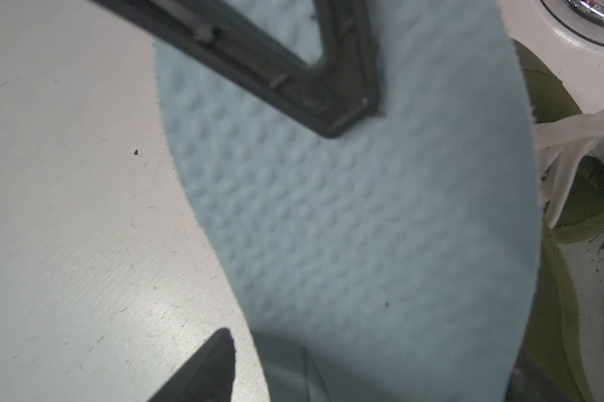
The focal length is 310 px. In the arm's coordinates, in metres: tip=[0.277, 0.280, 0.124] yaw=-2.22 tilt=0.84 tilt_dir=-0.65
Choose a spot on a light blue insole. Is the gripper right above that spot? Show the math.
Light blue insole: at (347, 211)
Spot straight below the gripper: (330, 313)
Gap right in the image ~ -0.001 m
Gap up in the image ~ 0.027 m
Image right, in the arm's axes = (cos(yaw), sin(yaw)) = (cos(-2.22), sin(-2.22)) = (-0.605, -0.797)
Image up, in the arm's axes = (-sin(yaw), cos(yaw)) = (0.797, -0.605)
Move = gap right * image right + gap up * image up = -0.001 * (-0.605, -0.797) + 0.027 * (0.797, -0.605) = (0.022, -0.016) m
Target = tip + move = (0.277, 0.280) + (0.022, -0.016) = (0.299, 0.264) m
Length of the move = sqrt(0.022**2 + (-0.016)**2) = 0.027 m
Lined up (within 0.02 m)? 0.027 >= 0.02, so no
